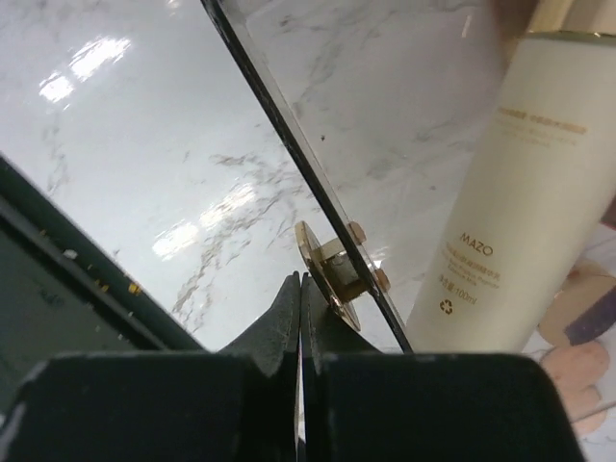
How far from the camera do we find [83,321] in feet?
0.813

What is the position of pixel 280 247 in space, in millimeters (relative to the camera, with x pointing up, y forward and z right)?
(-10, 241, -16)

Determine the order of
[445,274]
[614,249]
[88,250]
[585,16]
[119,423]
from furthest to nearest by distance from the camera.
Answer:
[614,249], [88,250], [445,274], [585,16], [119,423]

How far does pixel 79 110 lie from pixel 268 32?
10.6 centimetres

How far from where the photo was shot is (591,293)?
8.76 inches

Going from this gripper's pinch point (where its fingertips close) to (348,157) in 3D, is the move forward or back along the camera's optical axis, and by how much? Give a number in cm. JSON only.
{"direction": "forward", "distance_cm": 7.1}

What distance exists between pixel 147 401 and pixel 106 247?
0.226m

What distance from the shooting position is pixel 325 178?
22.2cm

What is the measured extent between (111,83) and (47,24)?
1.38 inches

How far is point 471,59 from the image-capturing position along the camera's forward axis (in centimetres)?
20.3

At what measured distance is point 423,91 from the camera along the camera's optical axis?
0.208m

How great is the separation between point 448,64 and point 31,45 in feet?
0.692

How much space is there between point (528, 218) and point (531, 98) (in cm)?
3.2

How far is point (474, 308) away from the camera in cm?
11.6

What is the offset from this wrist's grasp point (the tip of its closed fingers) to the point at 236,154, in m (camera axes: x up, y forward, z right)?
(0.065, 0.064, -0.038)

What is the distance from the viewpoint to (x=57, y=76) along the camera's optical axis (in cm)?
18.7

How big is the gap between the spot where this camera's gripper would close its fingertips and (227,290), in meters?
0.115

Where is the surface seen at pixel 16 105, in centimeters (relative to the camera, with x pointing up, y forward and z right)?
(6.5, 19.1, -14.8)

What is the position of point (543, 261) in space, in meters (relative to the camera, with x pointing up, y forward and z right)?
(-0.008, 0.105, 0.067)

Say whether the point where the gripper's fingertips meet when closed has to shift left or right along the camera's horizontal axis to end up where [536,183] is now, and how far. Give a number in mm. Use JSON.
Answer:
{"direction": "right", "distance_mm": 64}

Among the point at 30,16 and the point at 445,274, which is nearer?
the point at 445,274

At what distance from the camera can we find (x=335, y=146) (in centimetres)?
21.6

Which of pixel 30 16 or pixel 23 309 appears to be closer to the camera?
pixel 30 16

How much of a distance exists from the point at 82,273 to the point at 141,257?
0.043 meters

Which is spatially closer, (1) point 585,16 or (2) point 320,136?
(1) point 585,16

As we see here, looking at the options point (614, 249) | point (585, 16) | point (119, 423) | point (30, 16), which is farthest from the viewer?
point (614, 249)

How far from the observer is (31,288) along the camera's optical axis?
23.3 cm
